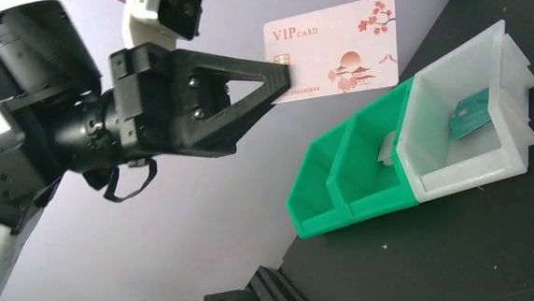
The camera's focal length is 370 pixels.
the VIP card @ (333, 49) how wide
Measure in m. 0.05 meters
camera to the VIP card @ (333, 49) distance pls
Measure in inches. 9 inches
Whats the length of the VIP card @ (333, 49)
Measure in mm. 84 millimeters
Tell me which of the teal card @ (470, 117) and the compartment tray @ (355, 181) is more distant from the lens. The compartment tray
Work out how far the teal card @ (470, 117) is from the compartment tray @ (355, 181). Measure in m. 0.17 meters
